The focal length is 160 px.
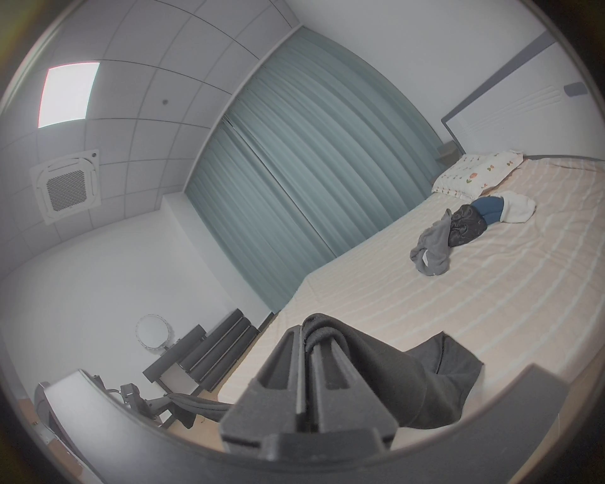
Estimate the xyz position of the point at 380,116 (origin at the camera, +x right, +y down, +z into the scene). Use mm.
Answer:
(794, -1267, 1284)

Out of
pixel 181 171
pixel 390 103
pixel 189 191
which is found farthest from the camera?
pixel 189 191

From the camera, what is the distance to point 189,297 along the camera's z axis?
7.255 ft

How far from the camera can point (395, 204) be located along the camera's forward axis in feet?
5.03

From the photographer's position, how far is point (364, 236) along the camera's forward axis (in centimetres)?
176.9

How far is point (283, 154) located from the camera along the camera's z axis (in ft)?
5.86

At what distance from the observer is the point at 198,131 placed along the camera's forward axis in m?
1.84

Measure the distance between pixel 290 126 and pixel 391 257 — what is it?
1745 millimetres

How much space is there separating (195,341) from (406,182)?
3.12m

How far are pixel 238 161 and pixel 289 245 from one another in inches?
54.42

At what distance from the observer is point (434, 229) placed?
20.41 inches

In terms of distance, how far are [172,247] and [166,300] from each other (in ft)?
3.08

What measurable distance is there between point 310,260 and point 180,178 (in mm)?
2626

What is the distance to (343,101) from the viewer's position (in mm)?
1352

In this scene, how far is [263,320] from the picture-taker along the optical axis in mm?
2613

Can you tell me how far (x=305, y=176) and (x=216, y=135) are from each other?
1.60m

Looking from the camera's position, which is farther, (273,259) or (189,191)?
(189,191)

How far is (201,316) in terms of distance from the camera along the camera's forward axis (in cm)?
219.4

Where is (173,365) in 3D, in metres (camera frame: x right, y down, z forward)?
(-1.582, 1.520, 1.366)

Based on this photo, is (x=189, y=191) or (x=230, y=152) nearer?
(x=230, y=152)

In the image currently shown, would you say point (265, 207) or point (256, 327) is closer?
point (265, 207)

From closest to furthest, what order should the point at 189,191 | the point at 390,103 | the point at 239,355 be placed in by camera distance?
the point at 390,103 → the point at 239,355 → the point at 189,191

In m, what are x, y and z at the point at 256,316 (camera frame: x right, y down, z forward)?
(-0.772, 1.256, 2.571)
